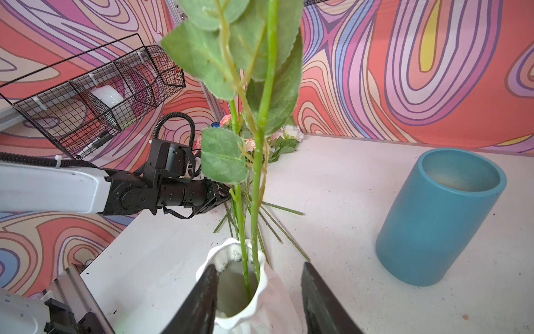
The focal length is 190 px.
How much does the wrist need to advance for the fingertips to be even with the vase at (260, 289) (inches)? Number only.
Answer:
1.4
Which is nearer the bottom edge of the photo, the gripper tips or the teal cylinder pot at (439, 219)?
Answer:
the gripper tips
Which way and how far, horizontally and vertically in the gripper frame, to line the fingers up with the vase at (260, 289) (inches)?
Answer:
right 0.1, down 2.8
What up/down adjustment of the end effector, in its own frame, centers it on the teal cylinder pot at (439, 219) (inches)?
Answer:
down 2.4
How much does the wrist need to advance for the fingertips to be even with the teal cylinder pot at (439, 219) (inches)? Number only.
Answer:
4.3
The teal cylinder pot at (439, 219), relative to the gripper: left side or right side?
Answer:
right
